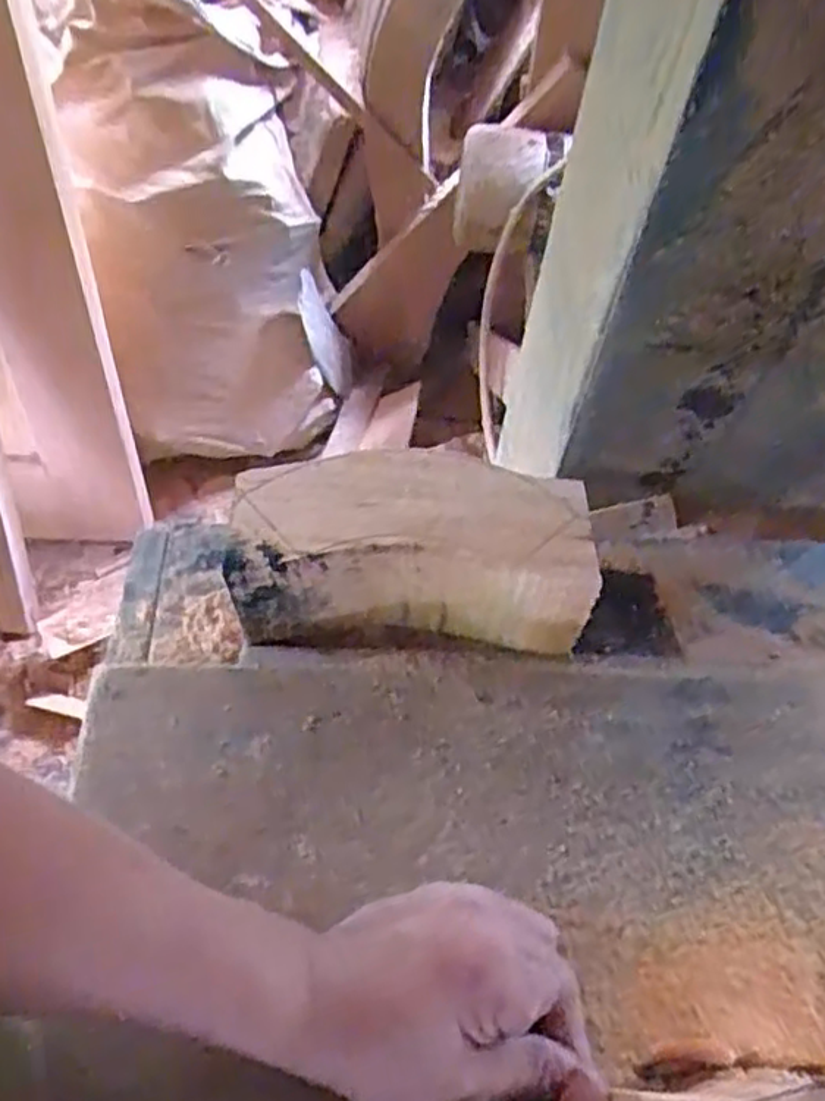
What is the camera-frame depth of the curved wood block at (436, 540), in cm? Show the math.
Edges: (230, 569), (601, 586)
Physical size parallel to the image plane ≈ 20.6 cm
Size in pixels = √((601 − 230)² + (586 − 569)²) = 371 px
Focal length ≈ 870 px
Distance from the camera = focal length × physical size / size in pixels = 870 × 20.6 / 371 = 48.3 cm
